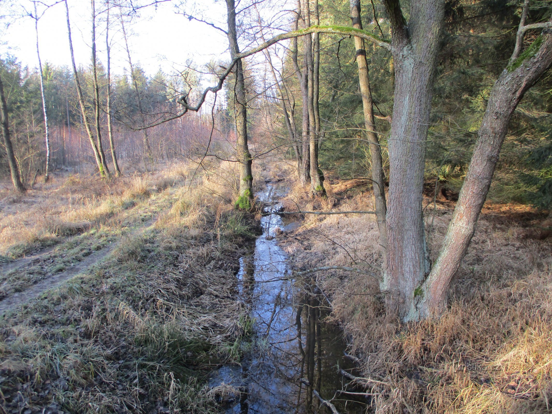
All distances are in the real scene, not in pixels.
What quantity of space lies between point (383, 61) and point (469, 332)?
23.6ft

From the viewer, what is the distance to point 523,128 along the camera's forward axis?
6281mm

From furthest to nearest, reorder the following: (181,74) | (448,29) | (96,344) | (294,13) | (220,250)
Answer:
(294,13)
(220,250)
(448,29)
(181,74)
(96,344)

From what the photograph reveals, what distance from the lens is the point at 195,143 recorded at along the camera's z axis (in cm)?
1244

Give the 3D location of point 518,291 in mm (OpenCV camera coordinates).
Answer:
(3274, 1140, 4172)

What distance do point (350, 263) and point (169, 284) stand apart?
3613mm

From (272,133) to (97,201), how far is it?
23.7ft

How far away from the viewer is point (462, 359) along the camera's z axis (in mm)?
3689

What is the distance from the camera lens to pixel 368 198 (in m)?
11.6

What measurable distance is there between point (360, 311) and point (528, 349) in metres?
2.16

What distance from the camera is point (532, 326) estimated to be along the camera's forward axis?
11.7ft

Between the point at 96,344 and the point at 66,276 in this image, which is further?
the point at 66,276

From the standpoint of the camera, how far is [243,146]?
10.7 metres

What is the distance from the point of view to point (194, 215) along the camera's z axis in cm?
894

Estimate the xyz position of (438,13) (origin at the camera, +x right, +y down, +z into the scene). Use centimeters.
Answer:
(190, -226, 361)

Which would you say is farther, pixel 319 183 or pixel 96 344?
pixel 319 183

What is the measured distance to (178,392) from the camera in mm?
3695

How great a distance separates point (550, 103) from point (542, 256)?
10.1 ft

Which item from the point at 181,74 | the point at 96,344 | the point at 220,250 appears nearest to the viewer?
the point at 96,344

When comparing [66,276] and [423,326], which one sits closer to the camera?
[423,326]

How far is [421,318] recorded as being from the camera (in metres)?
4.19

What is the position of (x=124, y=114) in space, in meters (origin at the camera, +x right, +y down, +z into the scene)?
(-2.28, -1.38, 4.63)

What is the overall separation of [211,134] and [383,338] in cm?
365
